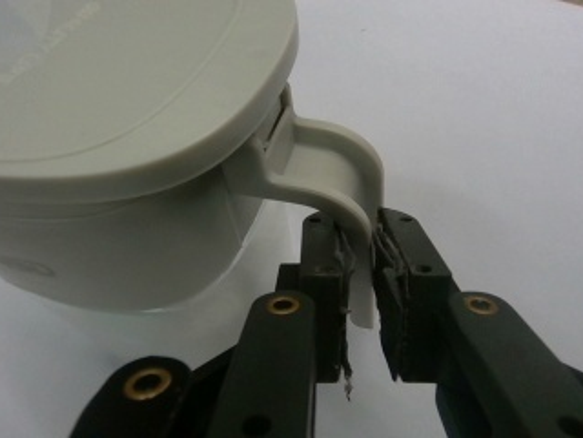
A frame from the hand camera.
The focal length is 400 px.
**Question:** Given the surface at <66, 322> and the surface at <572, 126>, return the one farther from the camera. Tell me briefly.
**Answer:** The surface at <572, 126> is further.

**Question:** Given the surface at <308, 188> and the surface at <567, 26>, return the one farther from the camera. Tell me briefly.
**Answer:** The surface at <567, 26> is further.

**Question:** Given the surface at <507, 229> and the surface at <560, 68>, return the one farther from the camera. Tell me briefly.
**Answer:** The surface at <560, 68> is further.

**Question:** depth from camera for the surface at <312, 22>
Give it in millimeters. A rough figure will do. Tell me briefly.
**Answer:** 311 mm or so.

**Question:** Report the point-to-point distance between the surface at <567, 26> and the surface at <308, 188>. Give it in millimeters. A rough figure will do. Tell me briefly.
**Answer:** My estimate is 314 mm.

